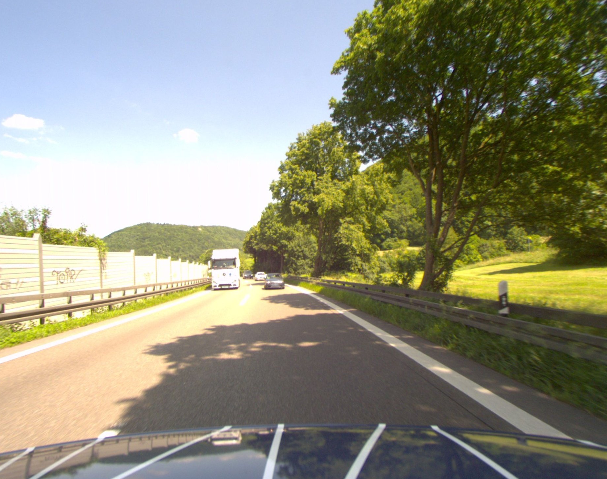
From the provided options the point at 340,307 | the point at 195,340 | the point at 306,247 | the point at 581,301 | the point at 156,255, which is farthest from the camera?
the point at 306,247

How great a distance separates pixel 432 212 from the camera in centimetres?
1298

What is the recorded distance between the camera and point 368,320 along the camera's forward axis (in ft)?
30.2

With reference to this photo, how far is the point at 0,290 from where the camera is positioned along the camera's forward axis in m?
8.67

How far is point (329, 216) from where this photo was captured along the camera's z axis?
35093 mm

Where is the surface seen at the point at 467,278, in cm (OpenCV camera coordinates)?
(1830, 457, 3496)

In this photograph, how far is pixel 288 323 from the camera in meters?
8.99

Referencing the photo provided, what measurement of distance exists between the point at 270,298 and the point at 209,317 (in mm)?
6681

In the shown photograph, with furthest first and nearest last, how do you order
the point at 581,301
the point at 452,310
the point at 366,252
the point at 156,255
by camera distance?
the point at 366,252 → the point at 156,255 → the point at 581,301 → the point at 452,310

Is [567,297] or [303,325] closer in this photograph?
[303,325]

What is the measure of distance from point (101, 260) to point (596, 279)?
30.5 metres

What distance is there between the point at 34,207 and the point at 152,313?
7.15 meters

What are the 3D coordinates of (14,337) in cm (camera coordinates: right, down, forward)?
(-778, 260, 723)

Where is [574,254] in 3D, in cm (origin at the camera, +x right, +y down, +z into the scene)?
(2717, 175, 3245)

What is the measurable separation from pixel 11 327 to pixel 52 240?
9.01m

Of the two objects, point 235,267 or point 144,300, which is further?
point 235,267

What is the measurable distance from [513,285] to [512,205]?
52.4ft

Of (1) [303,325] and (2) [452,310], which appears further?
(1) [303,325]

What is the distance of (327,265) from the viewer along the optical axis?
1385 inches

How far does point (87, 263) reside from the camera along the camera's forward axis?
13276 mm

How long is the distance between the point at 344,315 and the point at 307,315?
4.47ft

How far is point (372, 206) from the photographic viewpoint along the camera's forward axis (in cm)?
3518

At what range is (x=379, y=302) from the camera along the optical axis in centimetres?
1062
